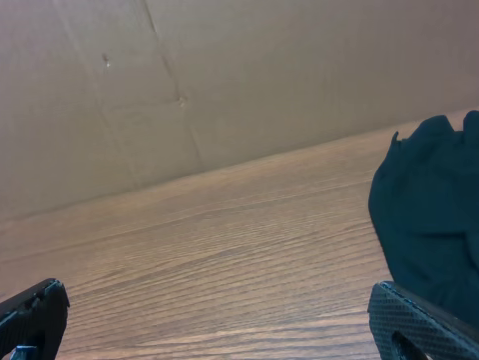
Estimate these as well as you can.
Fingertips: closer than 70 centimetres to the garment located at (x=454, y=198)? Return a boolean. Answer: true
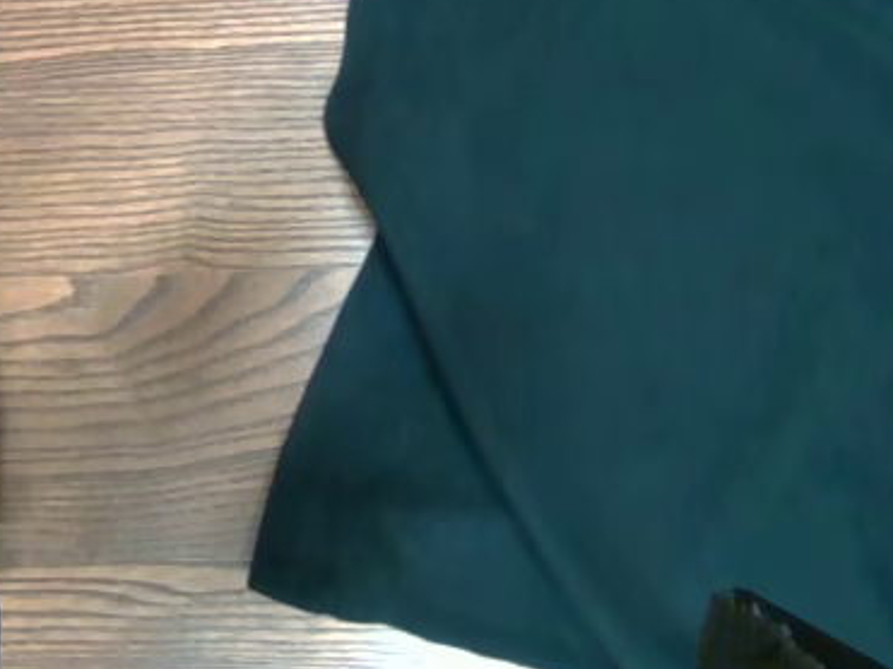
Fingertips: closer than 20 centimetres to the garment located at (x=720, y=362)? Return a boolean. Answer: false
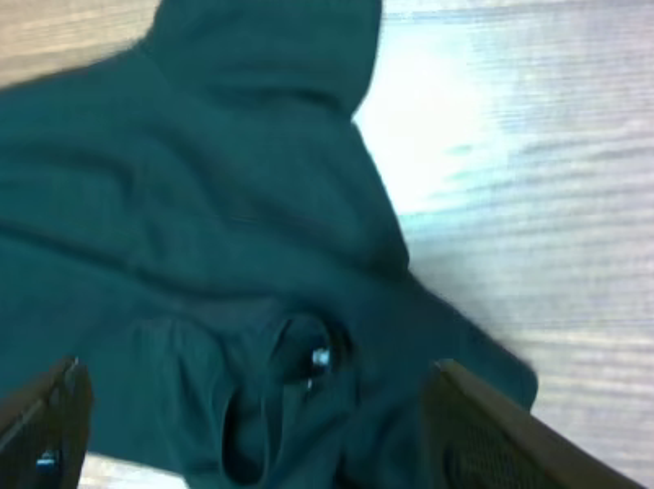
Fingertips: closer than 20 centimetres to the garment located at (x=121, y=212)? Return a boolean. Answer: false
